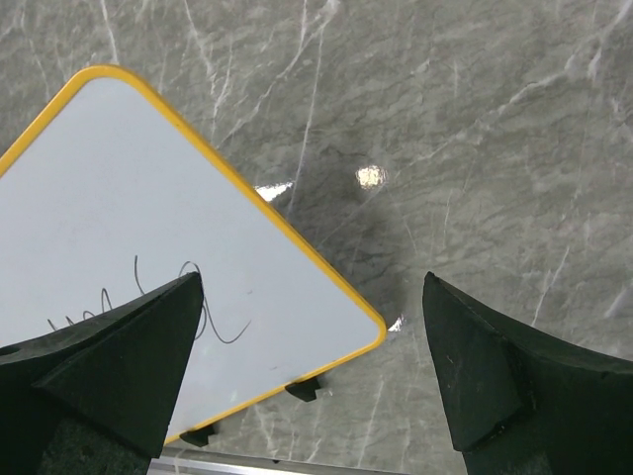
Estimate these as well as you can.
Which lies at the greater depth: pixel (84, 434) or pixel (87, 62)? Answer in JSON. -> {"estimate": "pixel (87, 62)"}
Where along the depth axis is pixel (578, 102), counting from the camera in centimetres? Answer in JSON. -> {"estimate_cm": 28.5}
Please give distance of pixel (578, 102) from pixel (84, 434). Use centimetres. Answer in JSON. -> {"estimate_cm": 34.4}
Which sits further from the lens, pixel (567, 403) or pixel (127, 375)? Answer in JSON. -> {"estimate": "pixel (127, 375)"}
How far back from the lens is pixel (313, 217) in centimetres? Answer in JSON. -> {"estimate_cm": 36.9}
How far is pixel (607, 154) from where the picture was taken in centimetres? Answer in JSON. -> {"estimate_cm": 28.1}
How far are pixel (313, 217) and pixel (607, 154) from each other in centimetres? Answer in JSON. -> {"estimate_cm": 23.9}
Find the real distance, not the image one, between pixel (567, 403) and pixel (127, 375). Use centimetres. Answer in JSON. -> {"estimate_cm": 9.3}
